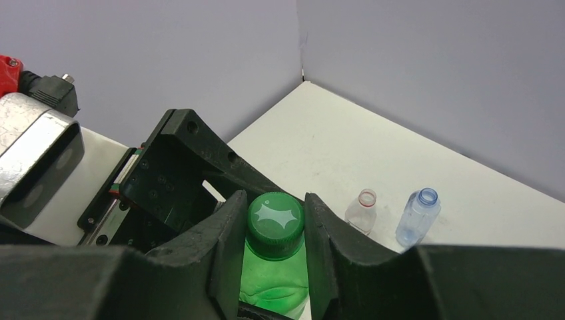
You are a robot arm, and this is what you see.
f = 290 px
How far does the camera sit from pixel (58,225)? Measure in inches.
about 5 inches

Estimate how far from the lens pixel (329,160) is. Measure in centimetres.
about 80 centimetres

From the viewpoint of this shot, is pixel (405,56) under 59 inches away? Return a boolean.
true

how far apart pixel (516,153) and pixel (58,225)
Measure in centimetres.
about 83 centimetres

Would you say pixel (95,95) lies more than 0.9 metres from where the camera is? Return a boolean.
false

